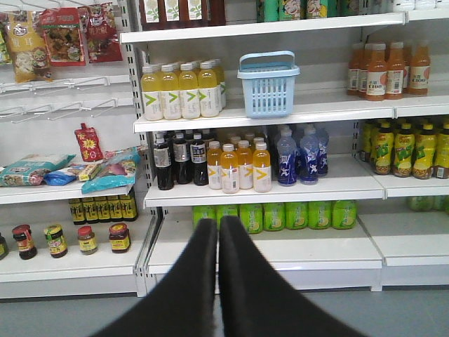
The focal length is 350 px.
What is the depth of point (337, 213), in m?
1.452
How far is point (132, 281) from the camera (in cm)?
137.7
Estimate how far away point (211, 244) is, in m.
0.094
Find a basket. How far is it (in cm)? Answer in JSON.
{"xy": [268, 84], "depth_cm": 110.1}
